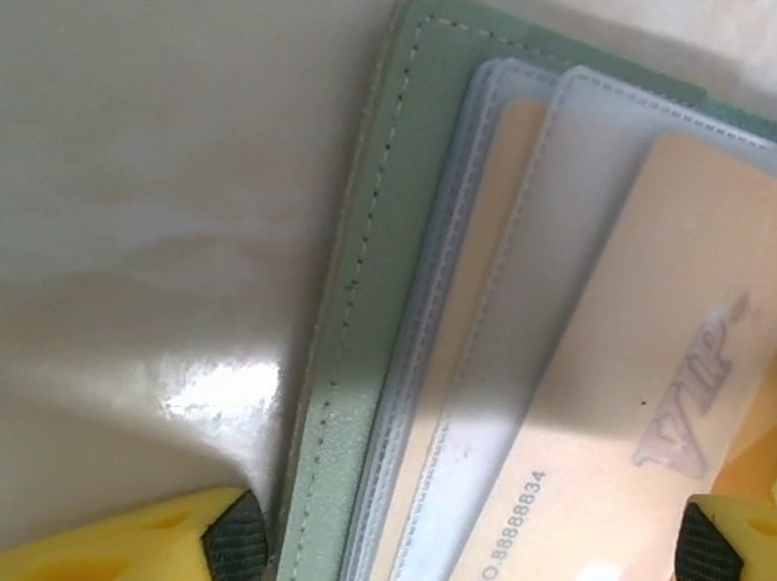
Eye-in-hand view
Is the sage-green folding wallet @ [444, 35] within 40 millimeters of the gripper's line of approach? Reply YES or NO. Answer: NO
